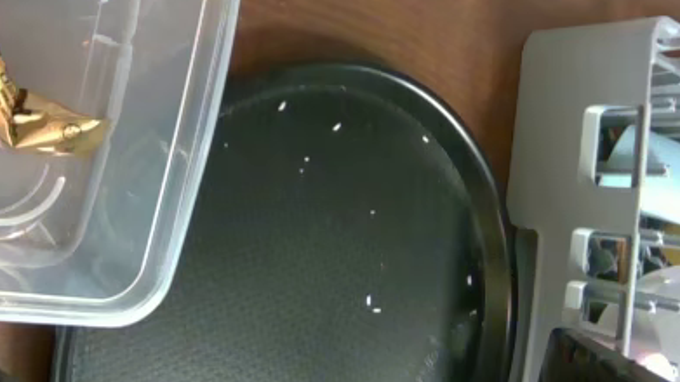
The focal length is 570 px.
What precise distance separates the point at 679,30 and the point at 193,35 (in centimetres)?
41.5

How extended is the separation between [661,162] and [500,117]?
134 millimetres

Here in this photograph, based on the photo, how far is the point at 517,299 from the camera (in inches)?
18.87

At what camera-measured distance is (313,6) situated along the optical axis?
36.5cm

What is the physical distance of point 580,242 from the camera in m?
0.460

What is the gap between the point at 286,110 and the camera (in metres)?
0.349

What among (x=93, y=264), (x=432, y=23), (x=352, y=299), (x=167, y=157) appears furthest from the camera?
(x=432, y=23)

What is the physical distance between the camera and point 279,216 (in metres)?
0.352

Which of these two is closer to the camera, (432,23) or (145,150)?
(145,150)

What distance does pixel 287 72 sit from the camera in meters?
0.333

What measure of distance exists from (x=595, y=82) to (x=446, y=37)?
0.124 metres

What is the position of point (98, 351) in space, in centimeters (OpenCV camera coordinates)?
(-12.5, 8.4, 28.4)

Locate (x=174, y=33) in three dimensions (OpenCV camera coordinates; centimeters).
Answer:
(-7.0, -6.7, 23.1)

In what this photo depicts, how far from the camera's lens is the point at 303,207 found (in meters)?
0.364

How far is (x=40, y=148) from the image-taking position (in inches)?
8.83

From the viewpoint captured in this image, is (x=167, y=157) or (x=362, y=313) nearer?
(x=167, y=157)

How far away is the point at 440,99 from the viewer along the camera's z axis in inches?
16.22

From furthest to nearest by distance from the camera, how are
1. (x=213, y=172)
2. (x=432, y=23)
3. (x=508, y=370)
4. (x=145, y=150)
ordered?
(x=508, y=370) → (x=432, y=23) → (x=213, y=172) → (x=145, y=150)

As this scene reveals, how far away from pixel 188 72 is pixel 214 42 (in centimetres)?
1.5

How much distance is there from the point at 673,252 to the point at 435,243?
28.3cm

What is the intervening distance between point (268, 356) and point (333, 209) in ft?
0.336

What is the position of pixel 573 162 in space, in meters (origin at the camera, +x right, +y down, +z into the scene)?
(0.183, -0.024, 0.471)

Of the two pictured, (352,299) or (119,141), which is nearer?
(119,141)
